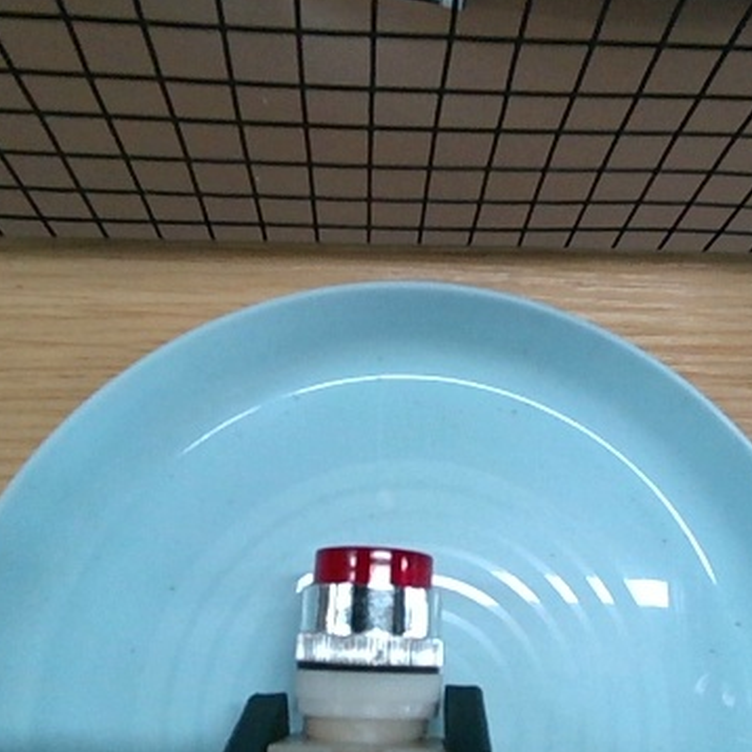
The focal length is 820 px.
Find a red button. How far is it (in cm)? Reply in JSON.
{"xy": [347, 564], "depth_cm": 15.5}
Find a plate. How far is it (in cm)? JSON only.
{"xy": [650, 622], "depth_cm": 19.5}
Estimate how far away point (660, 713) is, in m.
0.19
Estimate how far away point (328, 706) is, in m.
0.14
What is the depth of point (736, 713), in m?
0.19
